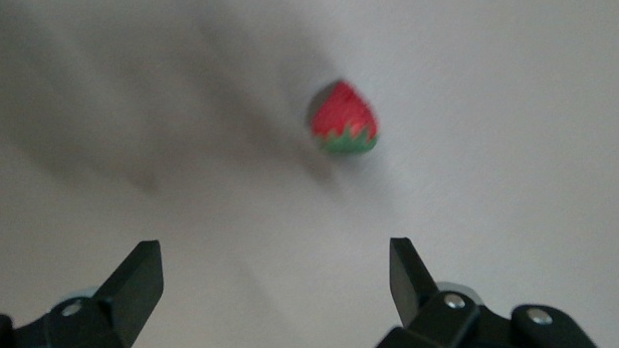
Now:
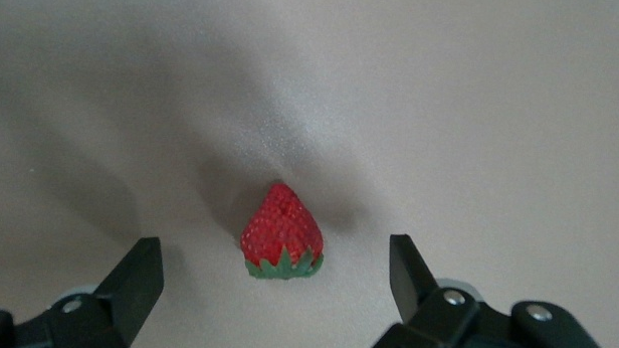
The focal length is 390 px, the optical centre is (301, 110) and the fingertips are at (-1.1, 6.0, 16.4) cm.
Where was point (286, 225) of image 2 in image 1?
[349, 108]
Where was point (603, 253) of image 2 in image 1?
out of view
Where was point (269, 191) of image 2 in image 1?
[335, 86]
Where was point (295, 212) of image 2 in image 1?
[356, 101]
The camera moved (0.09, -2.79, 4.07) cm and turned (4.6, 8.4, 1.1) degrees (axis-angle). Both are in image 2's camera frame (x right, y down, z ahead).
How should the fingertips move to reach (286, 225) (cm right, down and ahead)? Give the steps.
Same point in image 1: (349, 108)
Lens distortion: small
With the camera's turn undone = (349, 108) rotated by (-4.6, -8.4, -1.1) degrees = (292, 139)
Parallax in y = 139 - 225 = -86 px
Pixels from centre = 139 - 110 = 29 px
Depth = (focal length * move down - pixels from centre * move ahead) / parallax = (390 * (-2.79) - 29 * 4.07) / (-86) = (-1088.1 - 118.03) / (-86) = -1206.13 / (-86) = 14.0 cm
Right of the camera = (x - centre x) * depth / focal length = (286 - 301) * 14.0 / 390 = -0.5 cm
Down from the camera = (y - centre y) * depth / focal length = (225 - 110) * 14.0 / 390 = 4.1 cm
From the fingertips = (right, down, depth) - fingertips = (-0.5, 4.1, 14.0) - (-1.1, 6.0, 16.4) = (0.6, -1.9, -2.4) cm
Would the fingertips close on that exact spot? no
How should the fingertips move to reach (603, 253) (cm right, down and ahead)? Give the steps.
Same point in image 1: out of view, so can't triangulate
Depth by eye ≈ 20.5 cm
Right of the camera ≈ 16.0 cm
Down from the camera ≈ 7.6 cm
From the fingertips = (right, down, depth) - fingertips = (16.0, 7.6, 20.5) - (-1.1, 6.0, 16.4) = (17.1, 1.6, 4.1) cm
Would the fingertips close on that exact spot? no
